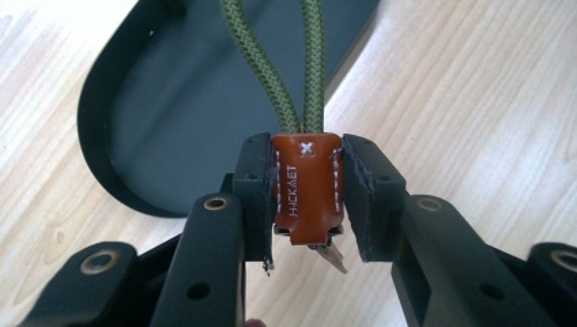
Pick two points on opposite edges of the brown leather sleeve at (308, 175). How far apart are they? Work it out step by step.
Physical size ≈ 3.9 cm
Endpoints: (307, 134), (310, 245)
Size in the image = √((310 - 307)² + (245 - 134)²) = 111 px
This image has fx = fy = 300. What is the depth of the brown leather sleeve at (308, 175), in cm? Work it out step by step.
Depth = focal length × physical size / size in the image = 300 × 3.9 / 111 = 10.5 cm
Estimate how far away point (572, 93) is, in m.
0.226
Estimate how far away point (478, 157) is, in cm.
22.6
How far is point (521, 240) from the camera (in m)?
0.218
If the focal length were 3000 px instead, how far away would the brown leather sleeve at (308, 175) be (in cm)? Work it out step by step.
Depth = focal length × physical size / size in the image = 3000 × 3.9 / 111 = 105.4 cm
